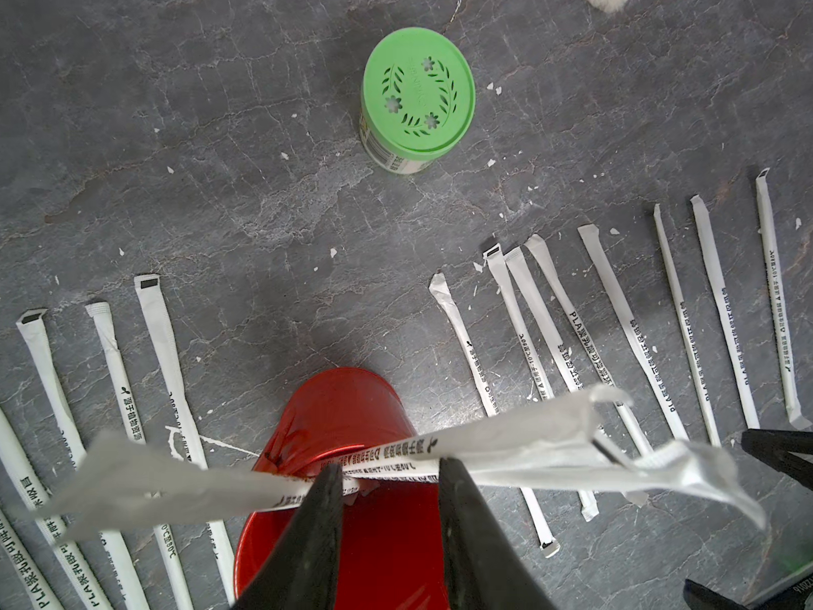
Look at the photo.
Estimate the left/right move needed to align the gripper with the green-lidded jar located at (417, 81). 1.5 cm right.
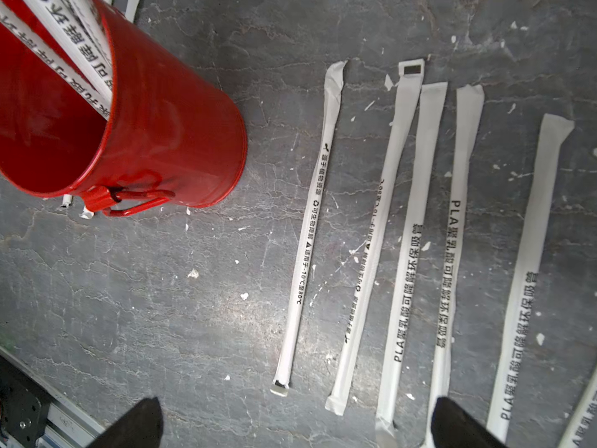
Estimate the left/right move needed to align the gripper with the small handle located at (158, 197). 8.5 cm left.
